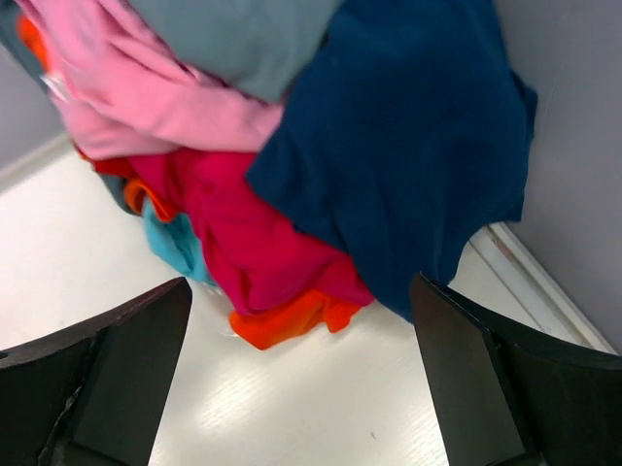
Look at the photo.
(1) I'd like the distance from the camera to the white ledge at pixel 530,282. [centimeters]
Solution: 40.6
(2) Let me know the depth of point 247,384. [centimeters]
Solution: 37.6
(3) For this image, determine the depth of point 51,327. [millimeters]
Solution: 405
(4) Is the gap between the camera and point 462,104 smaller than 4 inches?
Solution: no
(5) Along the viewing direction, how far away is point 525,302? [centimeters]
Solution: 39.7
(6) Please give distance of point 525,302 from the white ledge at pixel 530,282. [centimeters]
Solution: 2.4
